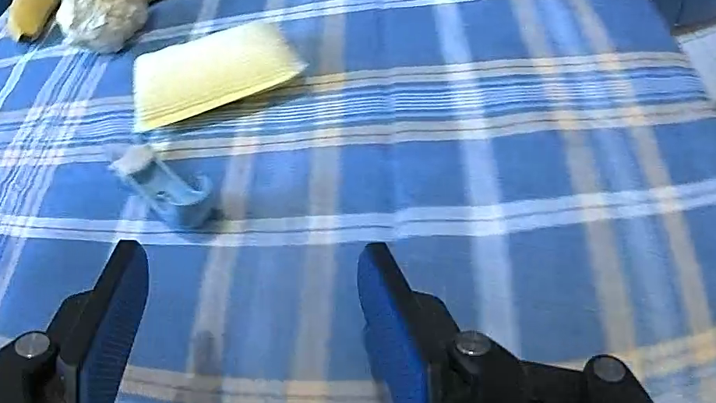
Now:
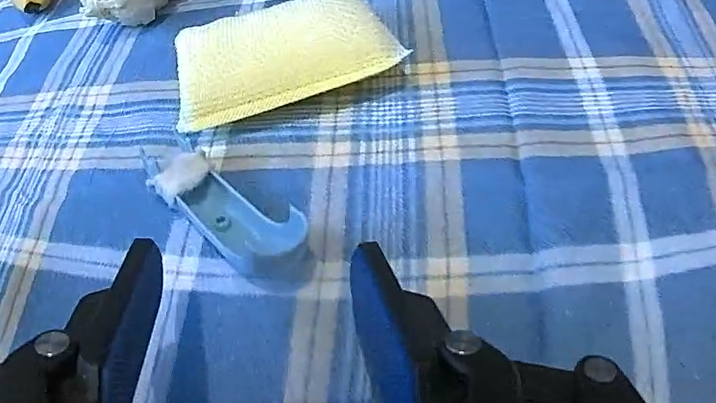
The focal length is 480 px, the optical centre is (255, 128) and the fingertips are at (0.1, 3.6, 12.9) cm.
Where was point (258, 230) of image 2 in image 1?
[184, 197]
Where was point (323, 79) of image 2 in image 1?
[240, 89]
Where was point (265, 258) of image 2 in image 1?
[182, 211]
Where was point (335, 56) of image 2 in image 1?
[251, 72]
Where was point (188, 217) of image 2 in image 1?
[138, 193]
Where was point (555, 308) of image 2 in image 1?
[405, 253]
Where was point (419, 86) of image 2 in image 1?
[318, 92]
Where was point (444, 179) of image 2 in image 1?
[327, 160]
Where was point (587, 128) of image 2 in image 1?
[454, 118]
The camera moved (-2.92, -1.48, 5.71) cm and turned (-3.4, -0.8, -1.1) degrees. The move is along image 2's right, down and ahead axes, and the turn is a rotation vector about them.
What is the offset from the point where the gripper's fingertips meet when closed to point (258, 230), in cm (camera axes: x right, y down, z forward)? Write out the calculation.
In image 1: (184, 197)
Lens distortion: small
Without the rotation = (184, 197) rotated by (3.4, 0.8, 1.1) degrees = (190, 167)
Parallax in x = 190 - 258 = -68 px
Pixels from centre = 190 - 255 = -65 px
Depth = (focal length · move right - pixels from centre · move ahead) / parallax = (480 · (-2.92) - (-65) · 5.71) / (-68) = (-1401.6 - (-371.15)) / (-68) = -1030.45 / (-68) = 15.2 cm
Right of the camera = (x - centre x) · depth / focal length = (258 - 255) · 15.2 / 480 = 0.1 cm
Down from the camera = (y - centre y) · depth / focal length = (230 - 128) · 15.2 / 480 = 3.2 cm
Offset = (right, down, depth) - fingertips = (0.1, 3.2, 15.2) - (0.1, 3.6, 12.9) = (0.0, -0.4, 2.3) cm
Between the fingers? no
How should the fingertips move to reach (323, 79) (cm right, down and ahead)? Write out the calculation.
In image 1: (240, 89)
Lens distortion: small
Without the rotation = (240, 89) rotated by (3.4, 0.8, 1.1) degrees = (248, 60)
Parallax in x = 248 - 323 = -75 px
Pixels from centre = 248 - 255 = -7 px
Depth = (focal length · move right - pixels from centre · move ahead) / parallax = (480 · (-2.92) - (-7) · 5.71) / (-75) = (-1401.6 - (-39.97)) / (-75) = -1361.63 / (-75) = 18.2 cm
Right of the camera = (x - centre x) · depth / focal length = (323 - 255) · 18.2 / 480 = 2.6 cm
Down from the camera = (y - centre y) · depth / focal length = (79 - 128) · 18.2 / 480 = -1.9 cm
Offset = (right, down, depth) - fingertips = (2.6, -1.9, 18.2) - (0.1, 3.6, 12.9) = (2.5, -5.5, 5.3) cm
Between the fingers? no
